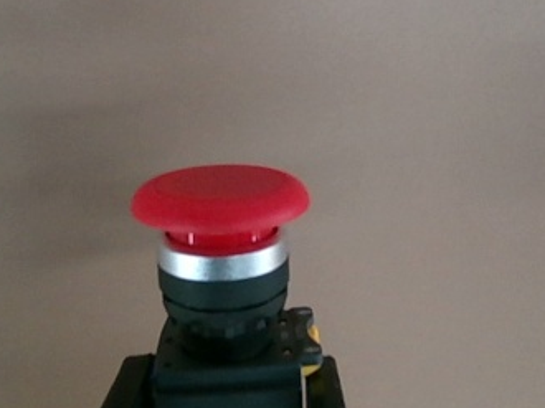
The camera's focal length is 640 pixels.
Estimate how far from the lens the red-capped button is. (in centimeters) Return JSON.
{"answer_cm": 12.7}
How long does the red-capped button measure from end to end? (in centimeters) Return JSON.
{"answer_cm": 3.6}
